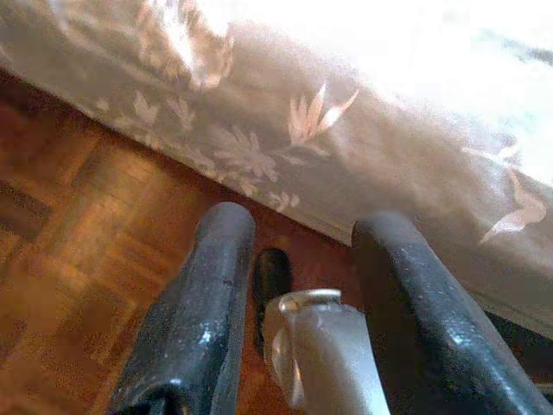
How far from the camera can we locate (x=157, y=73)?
0.29 metres

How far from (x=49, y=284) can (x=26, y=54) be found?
18.37 inches

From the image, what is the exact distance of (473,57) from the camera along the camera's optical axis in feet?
0.84

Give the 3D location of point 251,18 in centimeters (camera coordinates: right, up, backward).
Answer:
(-2.0, 14.1, -25.9)

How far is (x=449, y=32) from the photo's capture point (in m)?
0.26

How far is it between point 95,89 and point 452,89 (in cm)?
33.1

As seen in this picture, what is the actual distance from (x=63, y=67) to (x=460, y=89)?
361mm

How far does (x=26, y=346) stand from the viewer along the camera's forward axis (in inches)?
25.37

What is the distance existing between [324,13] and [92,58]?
0.20 meters

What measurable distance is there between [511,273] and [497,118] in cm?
14.5

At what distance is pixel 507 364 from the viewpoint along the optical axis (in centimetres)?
5.4

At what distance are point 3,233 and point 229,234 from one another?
2.568 ft

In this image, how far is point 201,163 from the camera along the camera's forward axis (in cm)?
41.8

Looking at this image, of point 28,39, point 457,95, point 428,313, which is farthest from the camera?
point 28,39

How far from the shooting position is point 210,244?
7.6 cm

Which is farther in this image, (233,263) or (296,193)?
(296,193)

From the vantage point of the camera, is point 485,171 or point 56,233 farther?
point 56,233

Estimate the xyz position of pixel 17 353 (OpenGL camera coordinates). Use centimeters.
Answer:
(-48.4, -27.2, -64.2)

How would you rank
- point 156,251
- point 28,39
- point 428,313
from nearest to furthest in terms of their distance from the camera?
point 428,313 → point 28,39 → point 156,251

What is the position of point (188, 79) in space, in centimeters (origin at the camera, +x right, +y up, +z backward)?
(-7.3, 10.4, -28.4)

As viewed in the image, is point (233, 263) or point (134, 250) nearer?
point (233, 263)

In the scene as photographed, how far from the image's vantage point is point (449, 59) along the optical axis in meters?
0.26

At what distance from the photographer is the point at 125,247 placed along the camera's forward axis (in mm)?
668
